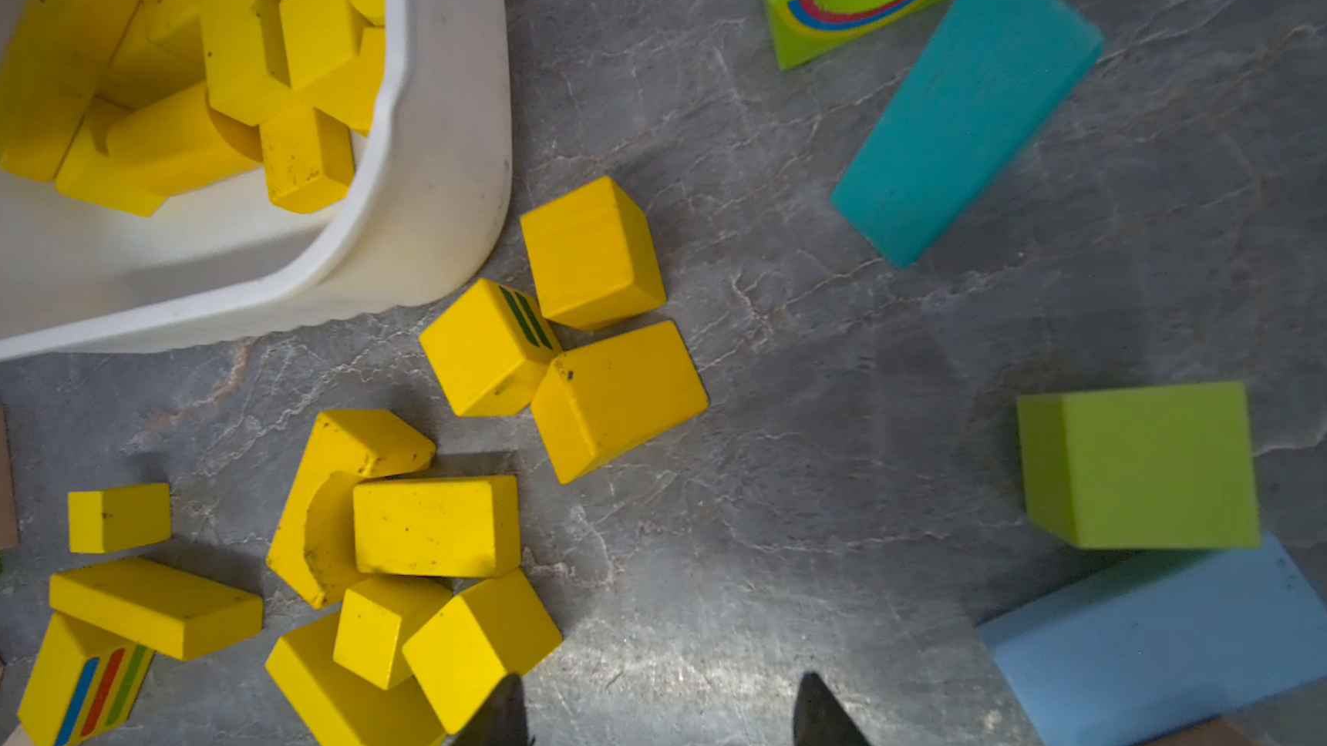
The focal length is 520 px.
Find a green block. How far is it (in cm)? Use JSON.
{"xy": [1137, 469], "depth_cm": 10.4}
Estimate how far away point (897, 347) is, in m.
0.14
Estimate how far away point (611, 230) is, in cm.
14.1
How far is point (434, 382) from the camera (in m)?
0.20
